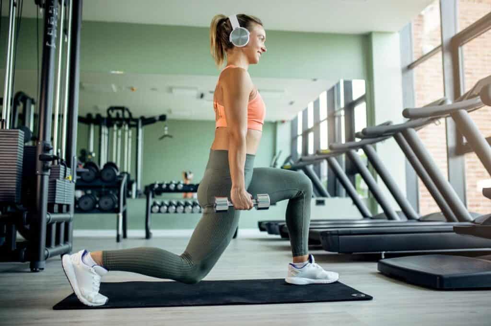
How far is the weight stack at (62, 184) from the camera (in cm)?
314.5
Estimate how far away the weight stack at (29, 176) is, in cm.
287.5
